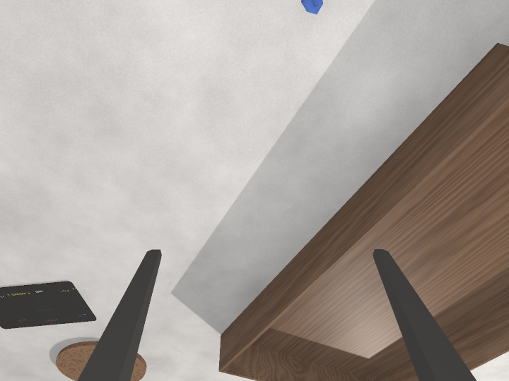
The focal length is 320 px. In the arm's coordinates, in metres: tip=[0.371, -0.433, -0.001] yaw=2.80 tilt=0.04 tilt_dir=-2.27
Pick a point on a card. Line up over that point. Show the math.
Card: at (42, 305)
Spot straight below the gripper: (261, 172)
Error right in the picture ≈ -0.179 m
Error up in the picture ≈ -0.130 m
Picture right, in the arm's axes = (cos(yaw), sin(yaw)) = (cos(2.80), sin(2.80)) = (-0.942, 0.335)
Picture up, in the arm's axes = (-sin(yaw), cos(yaw)) = (-0.335, -0.942)
Move = error right × picture right + error up × picture up = -0.179 × (-0.942, 0.335) + (-0.130) × (-0.335, -0.942) = (0.212, 0.062) m
Goal = tip + move = (0.371, -0.433) + (0.212, 0.062) = (0.583, -0.371) m
Distance to move = √(0.212² + 0.062²) = 0.221 m
Lined up before the move (within 0.02 m)? 0.221 ≥ 0.02, so no
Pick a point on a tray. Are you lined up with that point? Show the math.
Tray: at (421, 238)
Spot straight below the gripper: (261, 172)
Error right in the picture ≈ 0.118 m
Error up in the picture ≈ -0.055 m
Picture right, in the arm's axes = (cos(yaw), sin(yaw)) = (cos(2.80), sin(2.80)) = (-0.942, 0.335)
Picture up, in the arm's axes = (-sin(yaw), cos(yaw)) = (-0.335, -0.942)
Move = error right × picture right + error up × picture up = 0.118 × (-0.942, 0.335) + (-0.055) × (-0.335, -0.942) = (-0.093, 0.091) m
Goal = tip + move = (0.371, -0.433) + (-0.093, 0.091) = (0.278, -0.342) m
Distance to move = √((-0.093)² + 0.091²) = 0.130 m
Lined up (within 0.02 m)? 0.130 ≥ 0.02, so no
